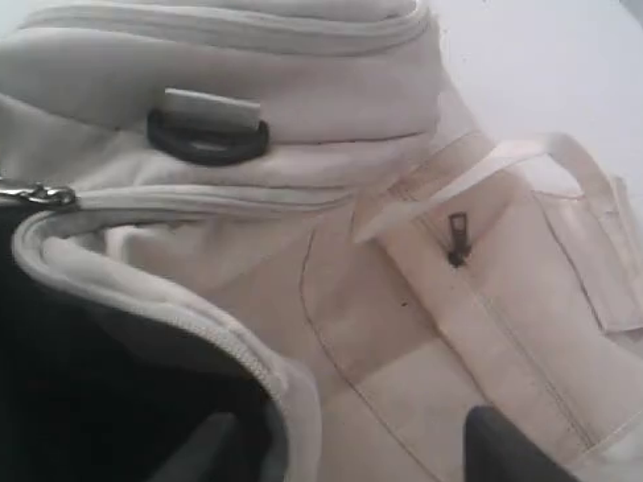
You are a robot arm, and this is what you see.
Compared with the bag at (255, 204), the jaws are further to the right in the image.
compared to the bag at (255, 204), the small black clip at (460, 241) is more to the right in this shot.
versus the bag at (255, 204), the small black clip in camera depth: farther
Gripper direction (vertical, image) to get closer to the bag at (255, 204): up.
